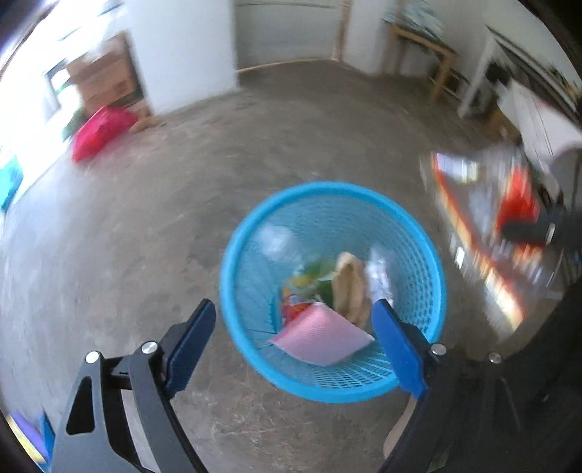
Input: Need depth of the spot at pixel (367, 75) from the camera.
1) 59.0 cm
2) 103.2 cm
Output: 2) 103.2 cm
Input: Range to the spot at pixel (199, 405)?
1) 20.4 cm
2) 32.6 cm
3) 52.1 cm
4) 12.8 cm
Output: 2) 32.6 cm
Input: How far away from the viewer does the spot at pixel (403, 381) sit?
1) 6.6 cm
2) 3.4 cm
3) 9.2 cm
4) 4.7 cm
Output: 1) 6.6 cm
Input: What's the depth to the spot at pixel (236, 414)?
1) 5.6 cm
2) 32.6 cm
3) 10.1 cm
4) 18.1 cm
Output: 2) 32.6 cm
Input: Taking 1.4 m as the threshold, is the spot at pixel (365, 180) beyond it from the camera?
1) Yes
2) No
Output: 2) No
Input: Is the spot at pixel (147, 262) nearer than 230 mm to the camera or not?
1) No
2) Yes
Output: 1) No
